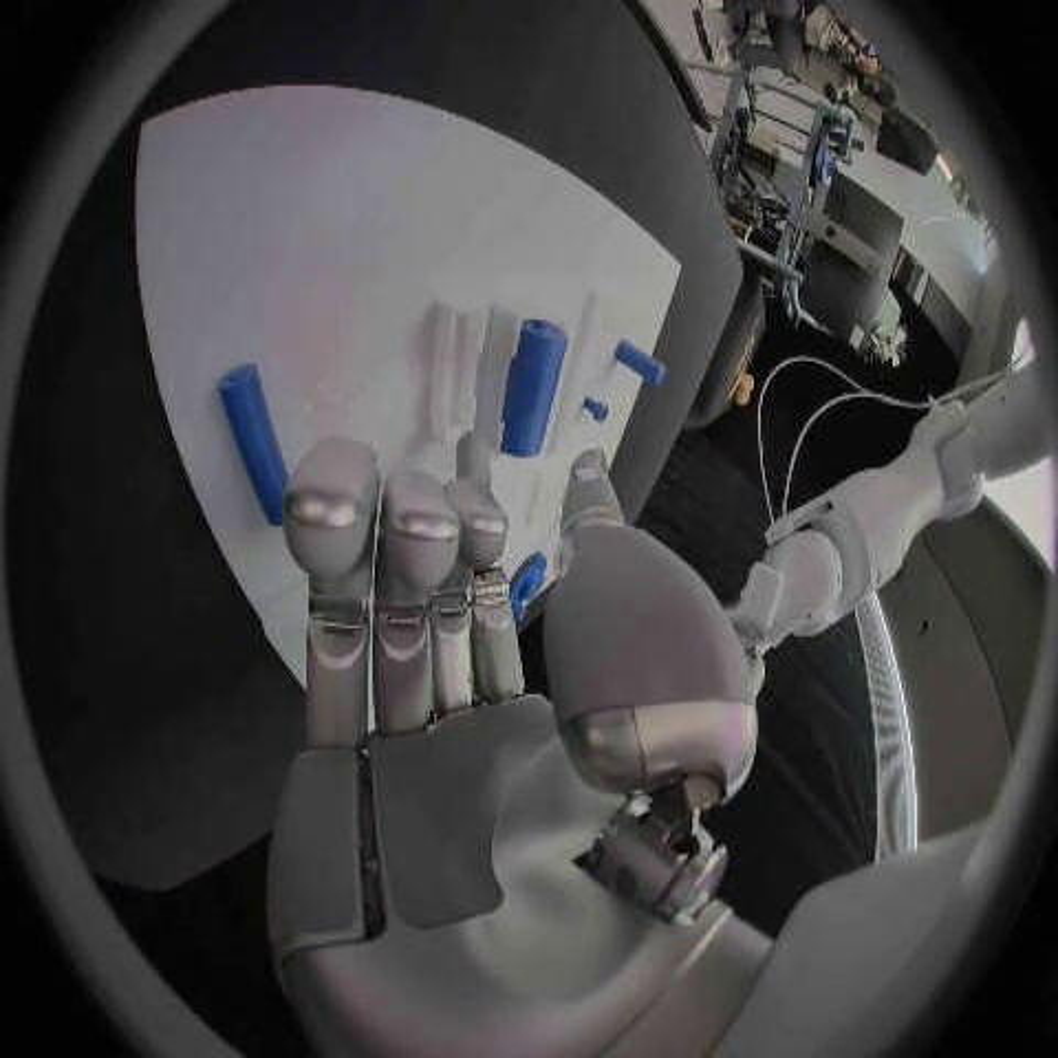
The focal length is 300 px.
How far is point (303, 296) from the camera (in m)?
0.072
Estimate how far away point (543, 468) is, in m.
0.245
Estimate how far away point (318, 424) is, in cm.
10.1
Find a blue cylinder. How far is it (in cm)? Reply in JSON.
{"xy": [534, 373], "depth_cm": 13.7}
